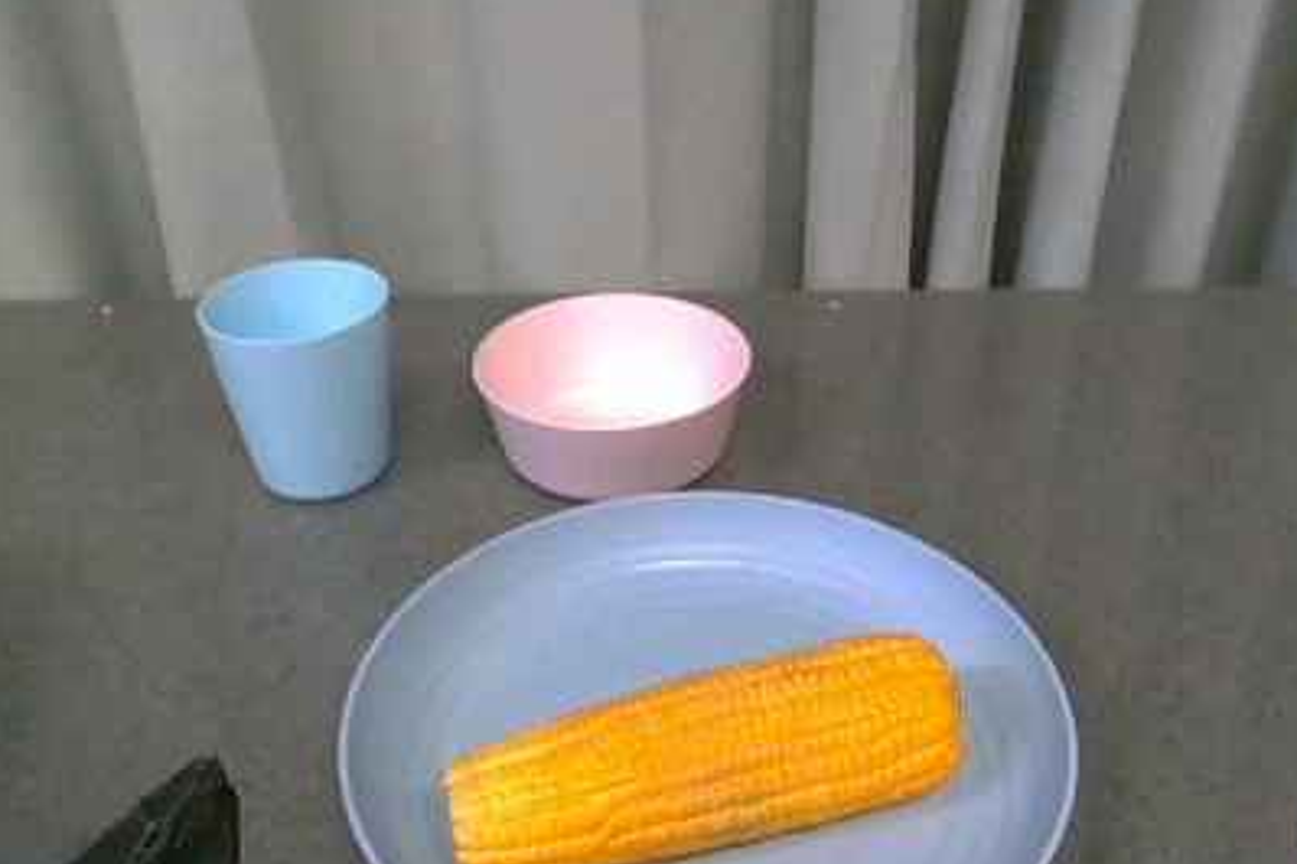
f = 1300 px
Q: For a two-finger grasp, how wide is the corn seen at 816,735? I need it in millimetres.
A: Around 48 millimetres
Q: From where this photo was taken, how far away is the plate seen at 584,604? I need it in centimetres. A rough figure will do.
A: Around 48 centimetres
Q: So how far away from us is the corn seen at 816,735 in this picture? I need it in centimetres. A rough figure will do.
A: Around 37 centimetres
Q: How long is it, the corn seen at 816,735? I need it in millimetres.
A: Around 149 millimetres
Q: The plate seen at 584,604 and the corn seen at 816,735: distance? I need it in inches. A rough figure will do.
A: Around 5 inches
